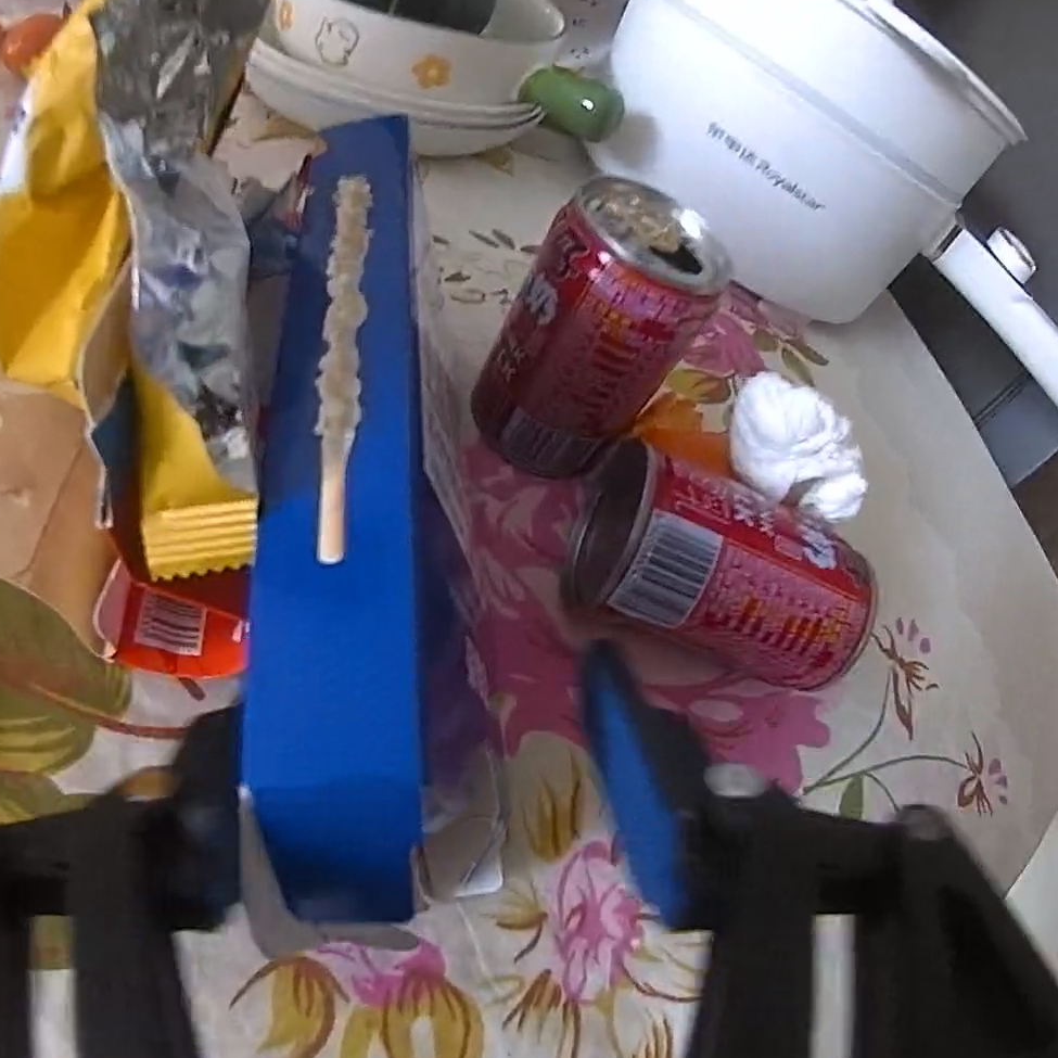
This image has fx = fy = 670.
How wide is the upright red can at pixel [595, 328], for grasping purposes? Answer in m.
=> 0.046 m
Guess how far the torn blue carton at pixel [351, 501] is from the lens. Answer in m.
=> 0.095 m
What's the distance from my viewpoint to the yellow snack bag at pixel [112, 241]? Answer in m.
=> 0.088 m
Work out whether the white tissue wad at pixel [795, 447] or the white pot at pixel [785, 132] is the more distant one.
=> the white pot
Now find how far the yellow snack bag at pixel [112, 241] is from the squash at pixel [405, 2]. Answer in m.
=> 0.232 m
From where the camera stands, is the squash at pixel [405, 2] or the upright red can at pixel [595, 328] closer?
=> the upright red can
